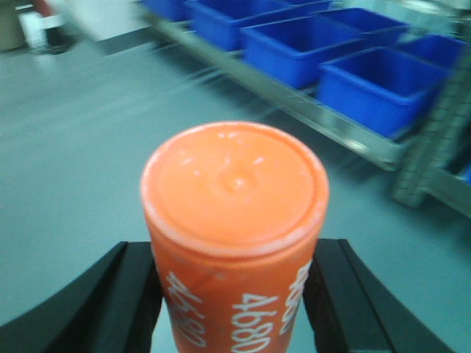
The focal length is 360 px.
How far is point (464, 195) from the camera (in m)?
1.260
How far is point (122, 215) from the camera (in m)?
1.477
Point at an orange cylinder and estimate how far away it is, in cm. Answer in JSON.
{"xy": [236, 205], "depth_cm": 8.9}
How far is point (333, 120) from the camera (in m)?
1.474
